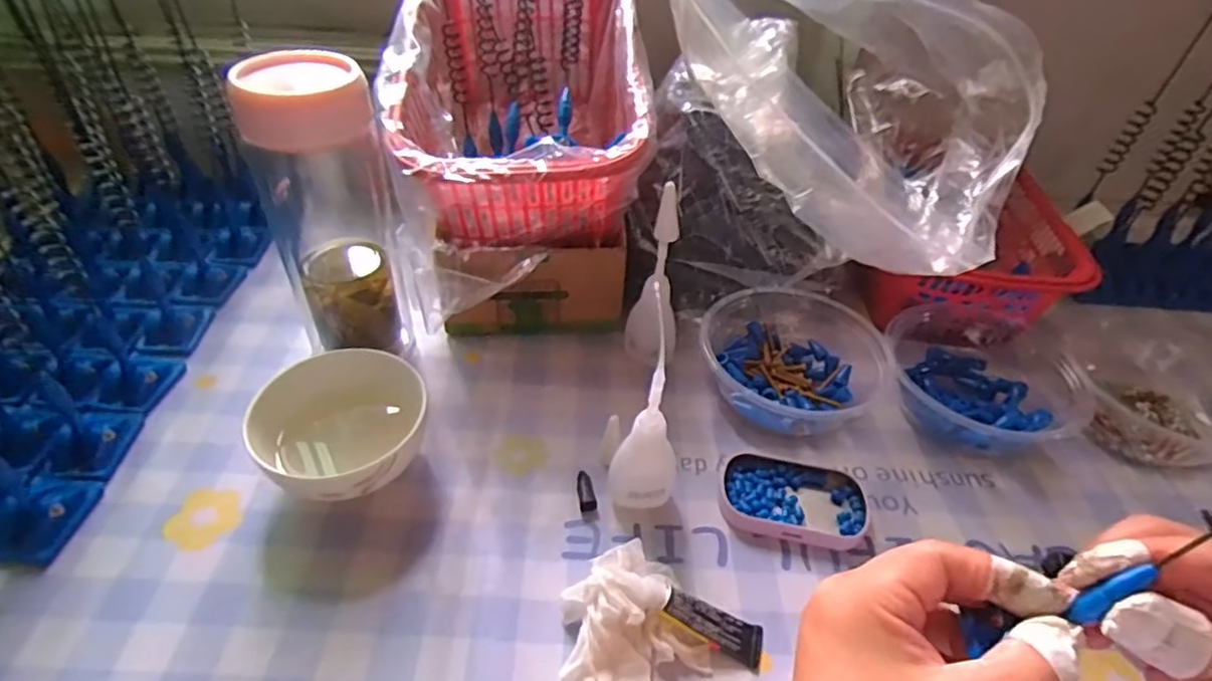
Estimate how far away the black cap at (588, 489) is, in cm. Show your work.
Endpoints: (582, 470), (589, 512)
True size: about 2.3 cm
Size in the image = sqrt((589 - 582)^2 + (512 - 470)^2) = 43 px
Focal length: about 640 px
Depth = focal length * true size / size in the image = 640 * 2.3 / 43 = 34.2 cm
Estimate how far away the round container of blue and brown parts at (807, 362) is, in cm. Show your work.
Endpoints: (707, 360), (892, 360)
True size: about 12.1 cm
Size in the image = 892 - 707 = 185 px
Depth = focal length * true size / size in the image = 640 * 12.1 / 185 = 41.9 cm
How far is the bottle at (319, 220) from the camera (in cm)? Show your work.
Endpoints: (288, 49), (354, 348)
True size: about 18.1 cm
Size in the image = sqrt((354 - 288)^2 + (348 - 49)^2) = 306 px
Depth = focal length * true size / size in the image = 640 * 18.1 / 306 = 37.9 cm
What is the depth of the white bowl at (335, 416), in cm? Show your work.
Endpoints: (242, 425), (425, 425)
True size: about 9.7 cm
Size in the image = 425 - 242 = 183 px
Depth = focal length * true size / size in the image = 640 * 9.7 / 183 = 33.9 cm
